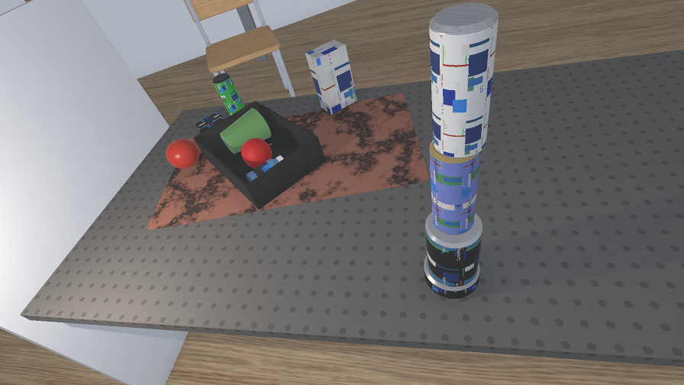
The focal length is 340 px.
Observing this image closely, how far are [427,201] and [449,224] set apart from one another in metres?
0.259

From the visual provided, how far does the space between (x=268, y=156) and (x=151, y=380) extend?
920 mm

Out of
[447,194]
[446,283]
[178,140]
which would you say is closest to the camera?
[447,194]

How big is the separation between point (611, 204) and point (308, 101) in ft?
2.618

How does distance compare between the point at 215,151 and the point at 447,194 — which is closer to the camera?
the point at 447,194

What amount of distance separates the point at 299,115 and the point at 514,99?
57.6 centimetres

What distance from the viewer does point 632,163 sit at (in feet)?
2.112

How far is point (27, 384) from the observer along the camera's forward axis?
4.394ft

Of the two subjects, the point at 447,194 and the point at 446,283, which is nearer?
the point at 447,194

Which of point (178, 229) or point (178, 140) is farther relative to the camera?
point (178, 140)

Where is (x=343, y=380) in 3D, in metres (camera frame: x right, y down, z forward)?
(0.004, 0.603, 1.105)

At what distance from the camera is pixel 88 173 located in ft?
3.223

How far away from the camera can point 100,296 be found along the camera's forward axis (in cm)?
70.0

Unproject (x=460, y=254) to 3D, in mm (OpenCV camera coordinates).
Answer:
(156, 82, 451)

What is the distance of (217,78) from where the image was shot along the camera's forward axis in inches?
39.39

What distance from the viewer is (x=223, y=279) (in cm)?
66.2

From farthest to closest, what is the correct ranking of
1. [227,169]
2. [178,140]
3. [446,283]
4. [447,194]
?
[178,140]
[227,169]
[446,283]
[447,194]

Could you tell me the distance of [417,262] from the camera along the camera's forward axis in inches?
23.53

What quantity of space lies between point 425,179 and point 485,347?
1.133 ft

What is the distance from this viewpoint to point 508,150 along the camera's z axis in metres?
0.736

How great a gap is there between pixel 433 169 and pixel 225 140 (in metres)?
0.667

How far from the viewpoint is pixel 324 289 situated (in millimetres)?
601

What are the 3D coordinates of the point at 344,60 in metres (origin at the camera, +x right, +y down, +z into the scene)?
(0.007, -0.349, 0.911)
